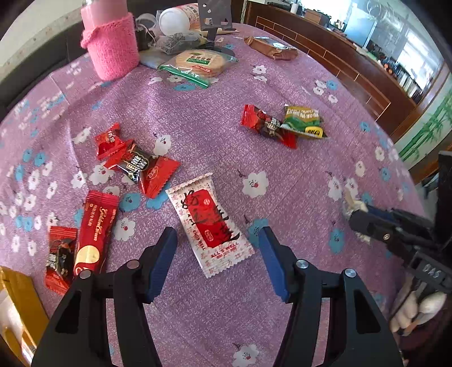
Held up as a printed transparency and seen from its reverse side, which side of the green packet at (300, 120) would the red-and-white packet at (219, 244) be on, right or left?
Right

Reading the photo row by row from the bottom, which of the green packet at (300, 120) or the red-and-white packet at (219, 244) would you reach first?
The red-and-white packet

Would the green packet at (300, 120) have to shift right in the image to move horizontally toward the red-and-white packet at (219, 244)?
No

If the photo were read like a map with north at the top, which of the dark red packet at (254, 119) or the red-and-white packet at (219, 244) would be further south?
The red-and-white packet

